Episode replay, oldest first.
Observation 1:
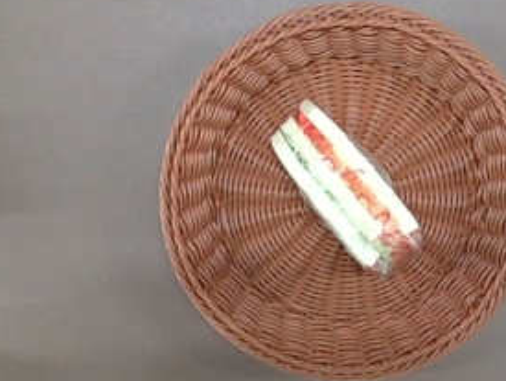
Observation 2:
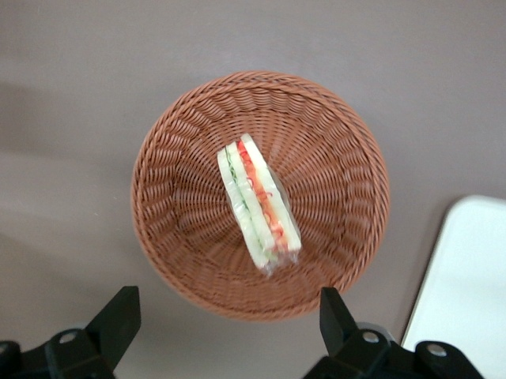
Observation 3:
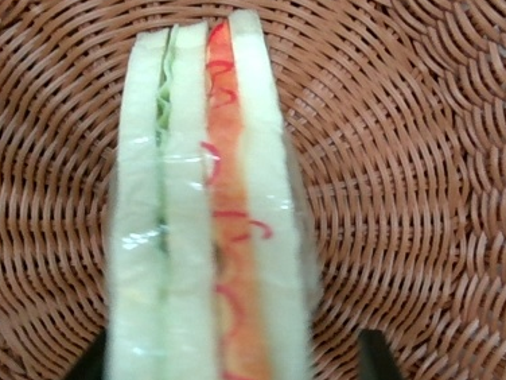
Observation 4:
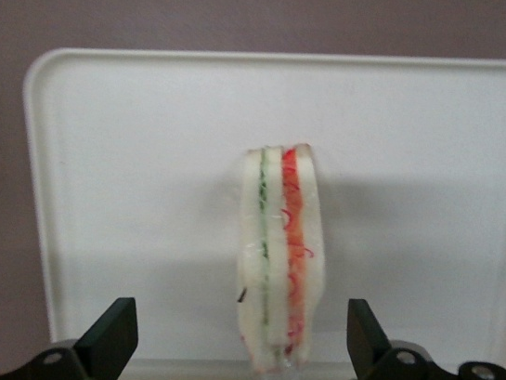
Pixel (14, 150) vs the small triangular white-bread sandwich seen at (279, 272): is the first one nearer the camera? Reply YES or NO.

NO.

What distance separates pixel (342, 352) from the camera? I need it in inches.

11.8

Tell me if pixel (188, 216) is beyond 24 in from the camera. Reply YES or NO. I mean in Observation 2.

NO.

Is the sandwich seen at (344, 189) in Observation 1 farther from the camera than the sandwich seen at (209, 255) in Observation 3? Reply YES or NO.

YES.

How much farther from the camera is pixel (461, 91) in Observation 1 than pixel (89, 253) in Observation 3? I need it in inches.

13.0

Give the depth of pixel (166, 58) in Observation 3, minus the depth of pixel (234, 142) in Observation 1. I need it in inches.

-16.7

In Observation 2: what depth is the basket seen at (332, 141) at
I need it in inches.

14.5

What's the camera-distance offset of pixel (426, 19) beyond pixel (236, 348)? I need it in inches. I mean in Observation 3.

2.6

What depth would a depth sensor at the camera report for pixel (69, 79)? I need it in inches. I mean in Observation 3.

8.4

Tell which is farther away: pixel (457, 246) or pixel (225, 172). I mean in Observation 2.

pixel (457, 246)

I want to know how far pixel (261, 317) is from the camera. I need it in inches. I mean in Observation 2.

14.9

